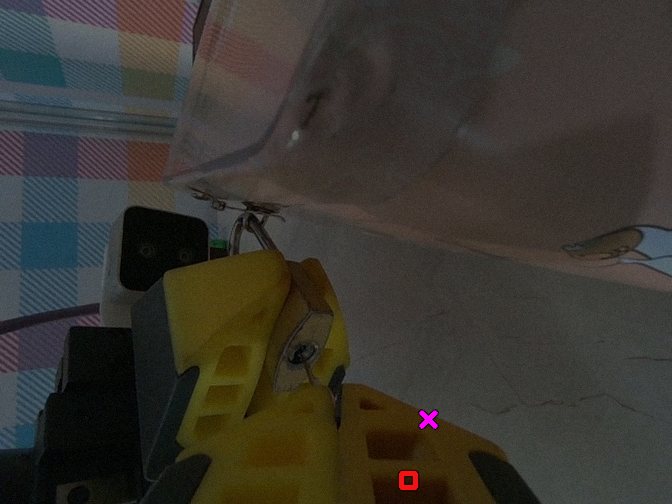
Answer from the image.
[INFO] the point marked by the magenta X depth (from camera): 7 cm.
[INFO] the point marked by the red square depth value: 6 cm.
